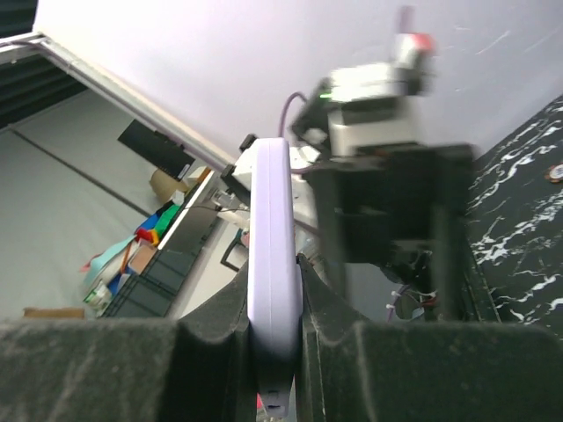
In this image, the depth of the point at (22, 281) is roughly 227.2cm.
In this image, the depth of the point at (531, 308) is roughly 43.7cm.
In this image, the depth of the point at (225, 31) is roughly 70.7cm.
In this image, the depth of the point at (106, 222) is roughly 282.7cm.
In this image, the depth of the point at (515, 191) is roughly 57.4cm.
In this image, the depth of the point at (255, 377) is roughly 8.6cm.
